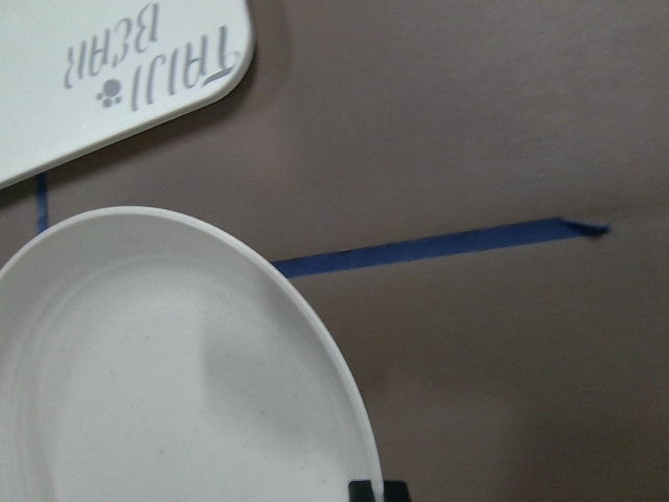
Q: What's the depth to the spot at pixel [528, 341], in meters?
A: 0.210
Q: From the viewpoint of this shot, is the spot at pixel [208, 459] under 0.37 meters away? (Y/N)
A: Y
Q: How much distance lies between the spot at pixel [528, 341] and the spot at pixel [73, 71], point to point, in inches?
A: 12.5
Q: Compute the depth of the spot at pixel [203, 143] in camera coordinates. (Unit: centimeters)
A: 27.8
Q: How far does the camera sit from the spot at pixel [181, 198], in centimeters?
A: 28.0
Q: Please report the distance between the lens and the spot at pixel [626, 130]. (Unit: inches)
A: 8.0
